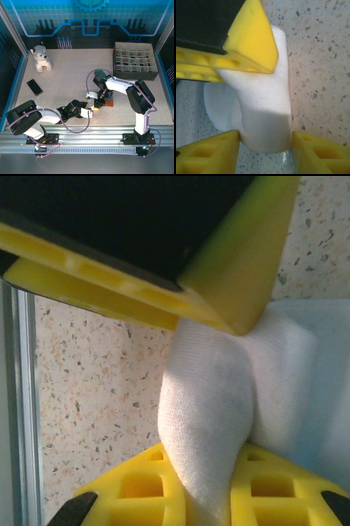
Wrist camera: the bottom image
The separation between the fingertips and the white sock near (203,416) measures 2.8 cm.
